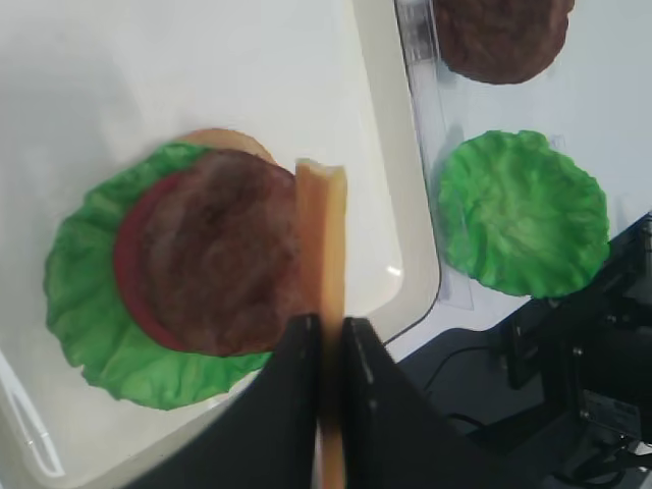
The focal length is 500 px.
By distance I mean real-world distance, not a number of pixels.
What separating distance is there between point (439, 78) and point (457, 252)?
12.2 centimetres

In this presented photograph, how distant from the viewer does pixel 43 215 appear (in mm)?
208

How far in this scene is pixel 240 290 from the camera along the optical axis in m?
0.216

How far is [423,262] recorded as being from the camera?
1.079 ft

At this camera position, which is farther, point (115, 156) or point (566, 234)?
point (566, 234)

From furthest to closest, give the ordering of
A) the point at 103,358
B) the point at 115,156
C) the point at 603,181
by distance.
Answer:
the point at 603,181 > the point at 115,156 > the point at 103,358

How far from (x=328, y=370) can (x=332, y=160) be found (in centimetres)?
20.2

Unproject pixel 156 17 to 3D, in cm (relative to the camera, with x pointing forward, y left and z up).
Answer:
(22.9, 7.8, 9.3)

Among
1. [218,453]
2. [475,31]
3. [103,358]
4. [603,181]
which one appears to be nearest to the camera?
[218,453]

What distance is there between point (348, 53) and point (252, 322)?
16.7cm

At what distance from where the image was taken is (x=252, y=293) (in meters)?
0.220

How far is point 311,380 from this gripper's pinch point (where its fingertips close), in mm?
29

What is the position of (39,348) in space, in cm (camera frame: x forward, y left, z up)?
(21.1, 12.1, -5.3)

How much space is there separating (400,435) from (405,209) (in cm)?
25.9

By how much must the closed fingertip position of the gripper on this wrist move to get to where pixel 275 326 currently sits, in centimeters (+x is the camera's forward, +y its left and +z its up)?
(10.9, 2.5, -2.0)

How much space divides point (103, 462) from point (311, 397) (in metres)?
0.185

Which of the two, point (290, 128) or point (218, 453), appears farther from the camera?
point (290, 128)

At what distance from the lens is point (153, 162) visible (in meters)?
0.209

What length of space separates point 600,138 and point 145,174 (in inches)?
17.73

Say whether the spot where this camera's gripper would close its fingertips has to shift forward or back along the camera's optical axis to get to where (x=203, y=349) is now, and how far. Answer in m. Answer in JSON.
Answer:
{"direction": "forward", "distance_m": 0.086}

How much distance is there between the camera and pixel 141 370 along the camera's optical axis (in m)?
0.215

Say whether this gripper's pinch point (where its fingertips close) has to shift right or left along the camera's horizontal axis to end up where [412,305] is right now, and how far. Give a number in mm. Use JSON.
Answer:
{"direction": "right", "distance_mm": 55}

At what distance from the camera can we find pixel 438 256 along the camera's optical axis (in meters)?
0.326

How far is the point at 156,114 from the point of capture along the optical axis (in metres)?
0.232

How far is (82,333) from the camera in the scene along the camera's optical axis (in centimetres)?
19.8

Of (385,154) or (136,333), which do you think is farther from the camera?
(385,154)

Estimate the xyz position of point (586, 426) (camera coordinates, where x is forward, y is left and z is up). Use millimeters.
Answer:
(495, -255, -201)
